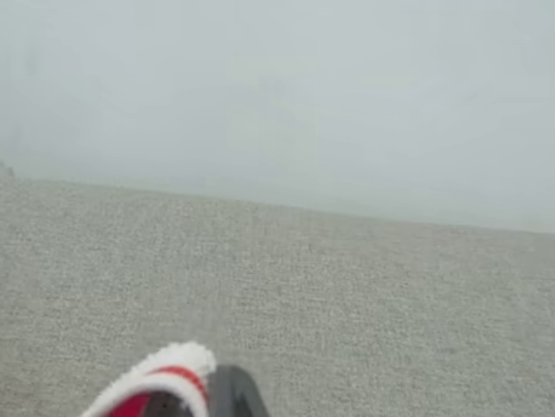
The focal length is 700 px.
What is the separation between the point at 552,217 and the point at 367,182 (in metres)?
0.157

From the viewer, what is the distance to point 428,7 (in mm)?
513

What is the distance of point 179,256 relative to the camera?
0.333 meters

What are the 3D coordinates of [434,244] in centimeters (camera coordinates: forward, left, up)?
(39.2, -8.5, -2.0)

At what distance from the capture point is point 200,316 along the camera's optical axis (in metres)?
0.294

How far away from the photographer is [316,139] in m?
0.557

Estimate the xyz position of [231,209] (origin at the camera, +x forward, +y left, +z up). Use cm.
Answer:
(39.4, 2.6, -0.1)

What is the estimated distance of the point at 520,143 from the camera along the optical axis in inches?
22.14

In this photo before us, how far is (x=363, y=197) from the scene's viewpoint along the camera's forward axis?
1.909 ft

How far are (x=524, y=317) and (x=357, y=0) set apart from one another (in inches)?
10.40

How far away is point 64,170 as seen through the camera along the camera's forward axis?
56.6 cm

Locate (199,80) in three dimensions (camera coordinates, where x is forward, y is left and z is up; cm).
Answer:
(53.3, 5.8, 9.0)

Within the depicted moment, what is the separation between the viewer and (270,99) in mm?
540

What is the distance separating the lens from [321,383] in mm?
269

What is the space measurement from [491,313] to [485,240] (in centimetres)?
8.8

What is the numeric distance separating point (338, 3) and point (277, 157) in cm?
11.6

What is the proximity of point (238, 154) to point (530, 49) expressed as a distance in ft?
0.711

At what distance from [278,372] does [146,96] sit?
12.57 inches
